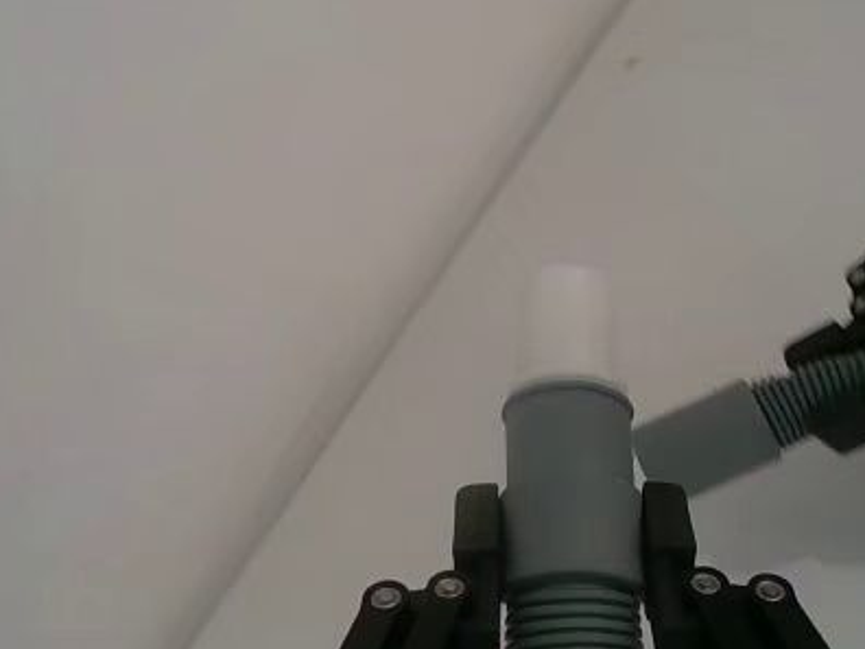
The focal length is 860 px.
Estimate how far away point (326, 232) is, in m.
0.393
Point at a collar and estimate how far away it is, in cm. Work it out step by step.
Position in the image: (569, 462)
Endpoints: (507, 483), (634, 480)
Size in pixels = √((634 - 507)² + (483 - 480)²) = 127 px
Physical size ≈ 2.3 cm
Depth = focal length · physical size / size in pixels = 860 · 2.3 / 127 = 15.6 cm
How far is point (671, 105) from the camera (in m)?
0.448
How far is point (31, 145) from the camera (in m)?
0.282
